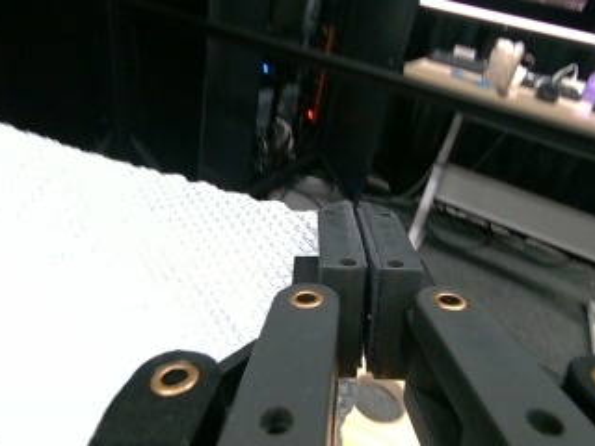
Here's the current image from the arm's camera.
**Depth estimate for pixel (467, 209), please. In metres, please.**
1.490

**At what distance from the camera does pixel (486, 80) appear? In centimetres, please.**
98.8

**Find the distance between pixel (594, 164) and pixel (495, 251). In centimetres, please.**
51.4

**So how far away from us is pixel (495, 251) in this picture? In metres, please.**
1.727

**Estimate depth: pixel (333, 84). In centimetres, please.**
187.8

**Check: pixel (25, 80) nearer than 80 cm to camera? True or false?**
false

